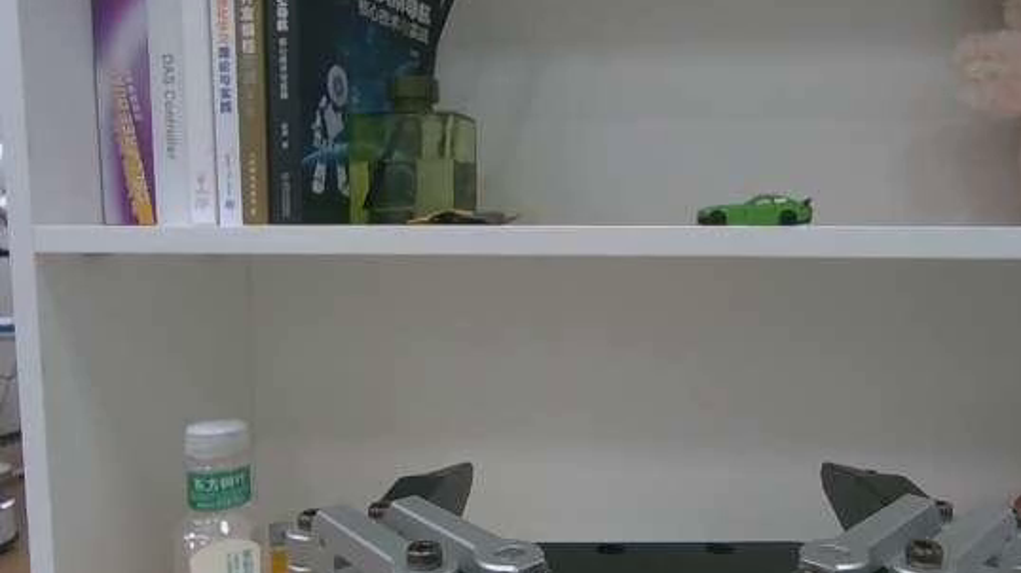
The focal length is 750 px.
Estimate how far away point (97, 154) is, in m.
0.54
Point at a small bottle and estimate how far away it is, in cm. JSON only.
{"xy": [221, 543], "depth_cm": 51.6}
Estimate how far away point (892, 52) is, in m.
0.65
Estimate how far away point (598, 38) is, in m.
0.67
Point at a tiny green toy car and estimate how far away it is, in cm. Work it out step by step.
Position in the image: (769, 209)
Edges: (701, 209), (813, 209)
Apparent size = 813 - 701 = 112 px
True size ≈ 7.9 cm
Distance from the camera = focal length · true size / apparent size = 750 · 7.9 / 112 = 52.9 cm
